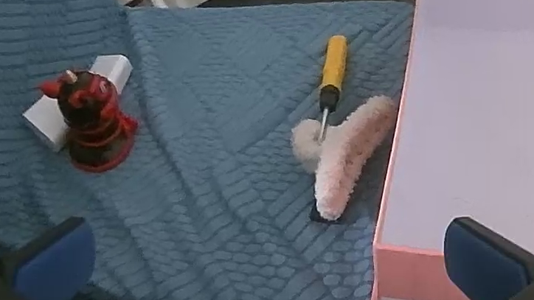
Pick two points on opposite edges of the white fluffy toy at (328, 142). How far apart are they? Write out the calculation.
Physical size: about 6.2 cm
Endpoints: (297, 125), (364, 163)
Size in the image = sqrt((364 - 297)^2 + (163 - 125)^2) = 77 px
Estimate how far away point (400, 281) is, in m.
0.29
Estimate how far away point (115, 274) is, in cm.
41.9
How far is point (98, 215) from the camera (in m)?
0.47
